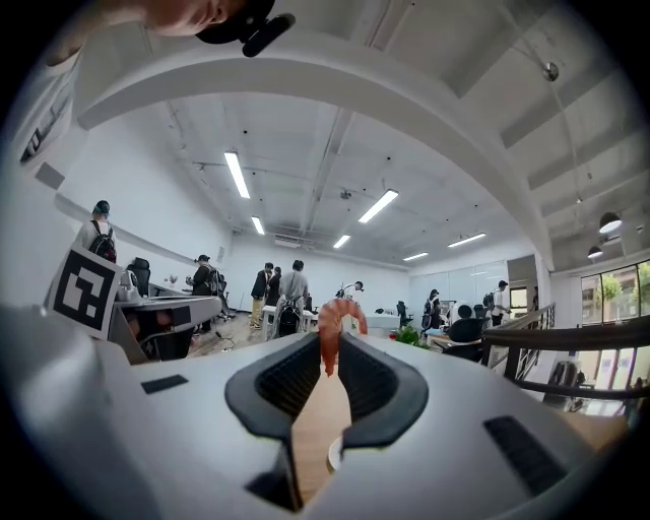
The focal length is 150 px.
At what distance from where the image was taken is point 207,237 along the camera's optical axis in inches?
155.49

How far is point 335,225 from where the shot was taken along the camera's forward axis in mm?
5488

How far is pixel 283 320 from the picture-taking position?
6.974 ft

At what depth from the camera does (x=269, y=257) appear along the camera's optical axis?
569.1 cm

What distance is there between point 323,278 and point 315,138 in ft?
15.47

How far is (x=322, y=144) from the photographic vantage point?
7.333ft

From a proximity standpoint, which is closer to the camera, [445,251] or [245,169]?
[245,169]

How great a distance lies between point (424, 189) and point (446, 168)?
0.77 metres

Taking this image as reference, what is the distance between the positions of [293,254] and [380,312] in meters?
3.76

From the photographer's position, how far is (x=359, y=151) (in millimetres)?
2475

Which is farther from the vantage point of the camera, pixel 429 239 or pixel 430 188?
pixel 429 239

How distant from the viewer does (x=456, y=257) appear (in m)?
4.66

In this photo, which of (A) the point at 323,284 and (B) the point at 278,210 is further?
(A) the point at 323,284

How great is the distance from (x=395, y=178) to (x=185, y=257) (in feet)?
17.81

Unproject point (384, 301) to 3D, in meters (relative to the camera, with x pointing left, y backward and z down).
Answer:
(-2.348, -6.149, 1.812)

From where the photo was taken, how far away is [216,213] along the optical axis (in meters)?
4.18

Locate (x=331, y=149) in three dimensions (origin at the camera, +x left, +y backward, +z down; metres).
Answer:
(-0.048, -2.366, -1.907)

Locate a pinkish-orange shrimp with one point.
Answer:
[333, 331]
